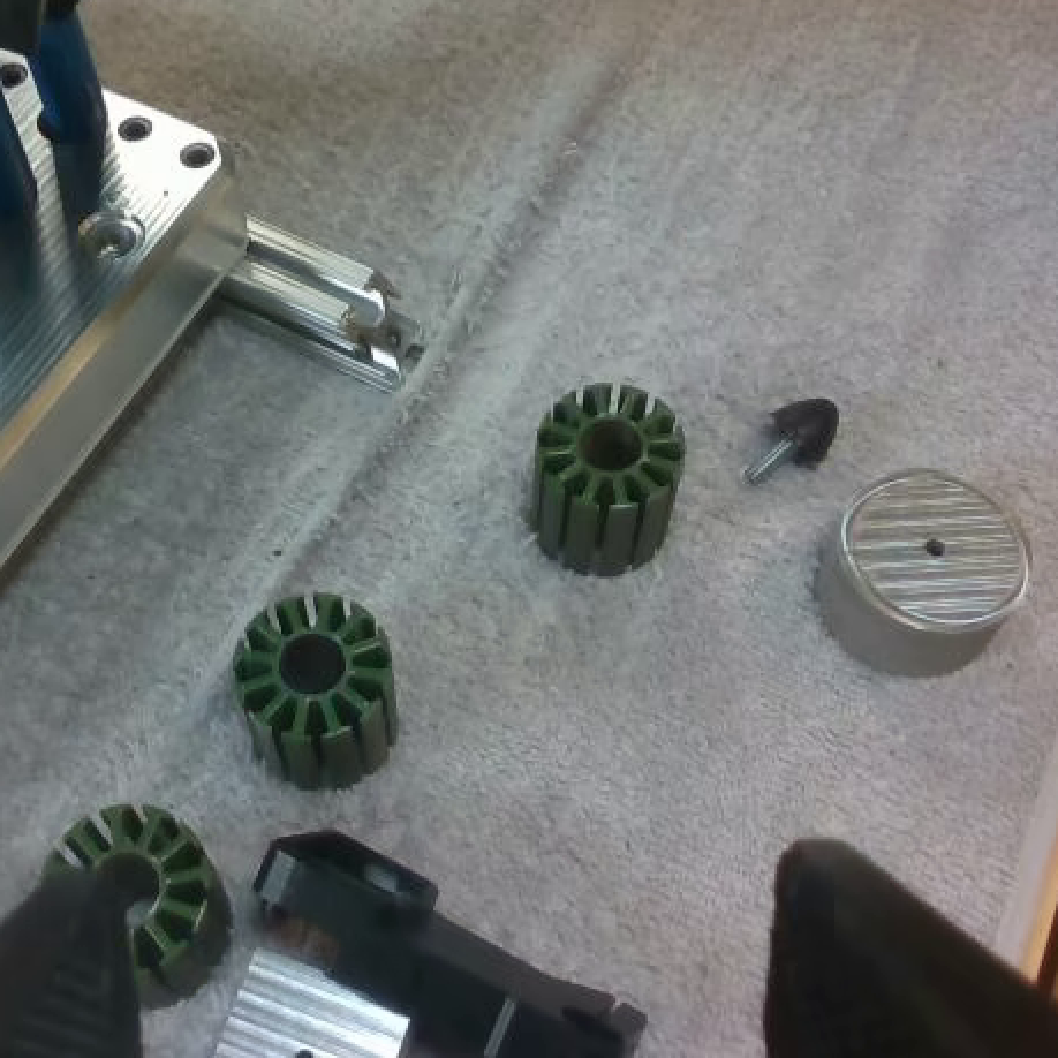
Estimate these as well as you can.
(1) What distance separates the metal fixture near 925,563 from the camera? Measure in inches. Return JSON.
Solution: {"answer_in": 14.0}
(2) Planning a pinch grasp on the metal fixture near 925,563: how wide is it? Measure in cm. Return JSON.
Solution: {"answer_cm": 4.6}
